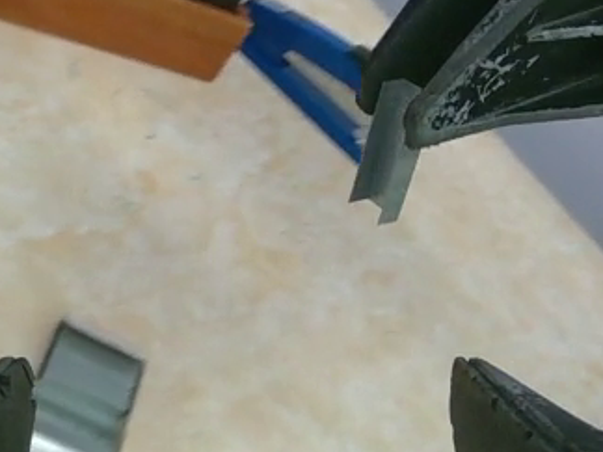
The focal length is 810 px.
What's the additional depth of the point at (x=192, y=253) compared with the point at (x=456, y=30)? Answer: 0.206 metres more distance.
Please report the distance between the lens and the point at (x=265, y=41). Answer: About 0.572 metres from the camera.
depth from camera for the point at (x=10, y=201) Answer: Depth: 0.359 metres.
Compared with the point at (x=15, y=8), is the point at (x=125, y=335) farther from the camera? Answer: No.
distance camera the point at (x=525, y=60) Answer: Close to 0.203 metres.
